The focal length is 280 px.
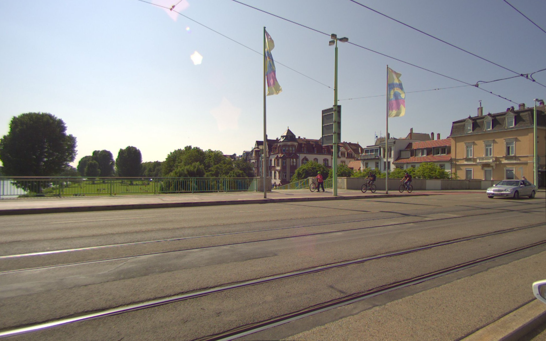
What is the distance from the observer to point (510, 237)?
20.8 ft

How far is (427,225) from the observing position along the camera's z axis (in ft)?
24.9

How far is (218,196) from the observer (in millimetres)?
15603

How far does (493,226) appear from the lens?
7.88 metres

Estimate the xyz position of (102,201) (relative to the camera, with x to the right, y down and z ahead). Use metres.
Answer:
(-7.83, 1.25, 12.72)

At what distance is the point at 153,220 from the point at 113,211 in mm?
3521

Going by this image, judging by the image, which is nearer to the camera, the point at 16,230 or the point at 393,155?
the point at 16,230

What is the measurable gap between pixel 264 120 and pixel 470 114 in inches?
1912

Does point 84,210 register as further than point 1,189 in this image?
No

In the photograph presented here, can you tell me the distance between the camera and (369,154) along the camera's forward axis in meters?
63.7

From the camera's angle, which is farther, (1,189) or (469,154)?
(469,154)

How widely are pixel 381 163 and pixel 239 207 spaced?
55896mm

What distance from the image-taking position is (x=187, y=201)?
13887 millimetres

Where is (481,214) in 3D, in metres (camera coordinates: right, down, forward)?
(7.51, 1.46, 10.22)

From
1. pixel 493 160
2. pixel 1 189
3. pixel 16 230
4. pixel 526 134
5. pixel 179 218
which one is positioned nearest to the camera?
pixel 16 230

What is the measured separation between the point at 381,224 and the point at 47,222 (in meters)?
9.69

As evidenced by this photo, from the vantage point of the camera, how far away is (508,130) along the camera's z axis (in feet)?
131

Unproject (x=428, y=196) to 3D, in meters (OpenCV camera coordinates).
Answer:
(10.73, 1.62, 19.52)

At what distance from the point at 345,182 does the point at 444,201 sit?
11015 mm

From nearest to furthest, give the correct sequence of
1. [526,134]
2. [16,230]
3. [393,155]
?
1. [16,230]
2. [526,134]
3. [393,155]

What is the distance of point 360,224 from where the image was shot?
26.5 ft

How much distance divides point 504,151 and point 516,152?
1805 mm

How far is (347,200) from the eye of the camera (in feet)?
52.3
